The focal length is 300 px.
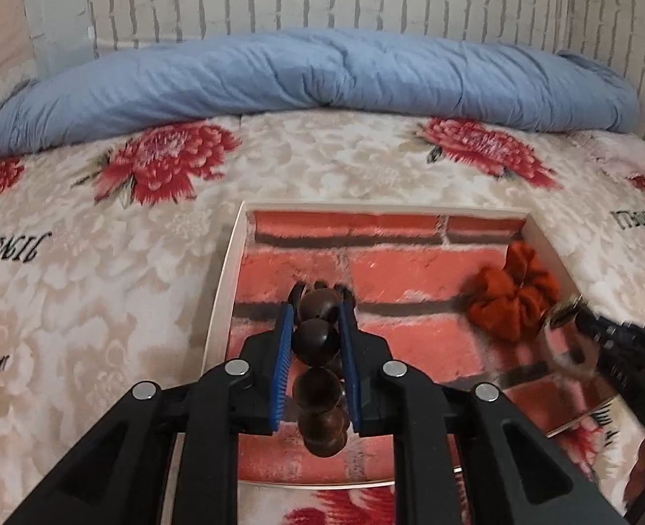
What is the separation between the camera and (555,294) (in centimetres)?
21.0

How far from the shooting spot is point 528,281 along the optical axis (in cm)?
22.9

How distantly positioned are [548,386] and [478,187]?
27.8 cm

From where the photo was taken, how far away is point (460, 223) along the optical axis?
0.310m

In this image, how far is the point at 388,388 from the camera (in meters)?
0.073

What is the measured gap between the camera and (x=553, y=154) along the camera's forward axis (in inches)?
19.93

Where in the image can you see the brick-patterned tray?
(226, 296)

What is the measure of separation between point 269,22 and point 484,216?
33.96 inches

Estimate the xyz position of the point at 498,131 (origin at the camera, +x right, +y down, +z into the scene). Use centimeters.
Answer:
(39.7, -28.1, 54.8)

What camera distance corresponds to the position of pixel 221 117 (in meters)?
0.520

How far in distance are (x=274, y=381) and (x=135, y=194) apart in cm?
38.2

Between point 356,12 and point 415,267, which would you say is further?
point 356,12

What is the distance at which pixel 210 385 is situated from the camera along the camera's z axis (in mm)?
69

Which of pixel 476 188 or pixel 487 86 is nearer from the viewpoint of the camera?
pixel 476 188

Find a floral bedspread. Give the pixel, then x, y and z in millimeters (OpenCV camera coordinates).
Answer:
[69,291], at (-260, 37, 233)

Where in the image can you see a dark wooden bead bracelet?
(315, 341)

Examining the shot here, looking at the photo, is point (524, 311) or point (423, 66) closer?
point (524, 311)

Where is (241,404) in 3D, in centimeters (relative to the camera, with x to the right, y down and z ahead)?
(-2.0, 3.6, 6.9)

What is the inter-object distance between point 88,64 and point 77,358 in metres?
0.777

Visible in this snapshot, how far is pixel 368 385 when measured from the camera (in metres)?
0.075

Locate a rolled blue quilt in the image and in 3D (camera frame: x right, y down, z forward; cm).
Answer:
[315,75], at (-1.1, -34.5, 48.8)
